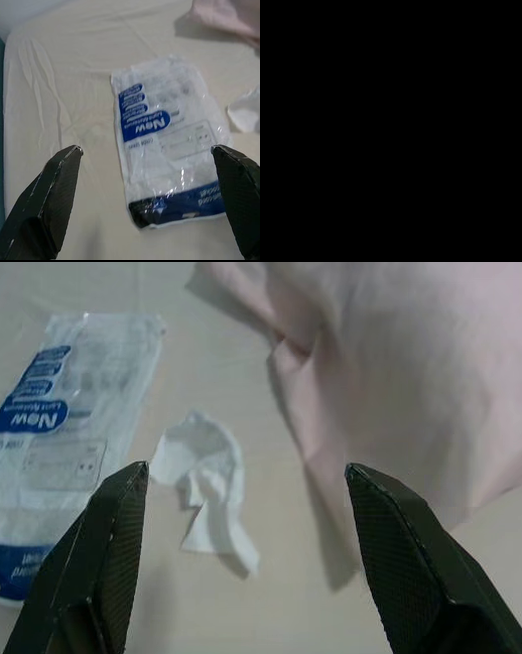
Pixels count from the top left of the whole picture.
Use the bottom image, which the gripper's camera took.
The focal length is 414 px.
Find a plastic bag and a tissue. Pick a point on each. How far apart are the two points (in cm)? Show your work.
Plastic bag: at (33, 452), depth ≈ 39.1 cm
Tissue: at (205, 488), depth ≈ 32.5 cm
Offset across the image ≈ 16.6 cm
Depth offset = 39.1 - 32.5 = 6.6 cm
Total distance = √(offset across the image² + depth offset²) = √(16.6² + 6.6²) = 17.9 cm
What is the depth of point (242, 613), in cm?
30.0
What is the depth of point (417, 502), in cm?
8.5
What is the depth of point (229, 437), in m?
0.31
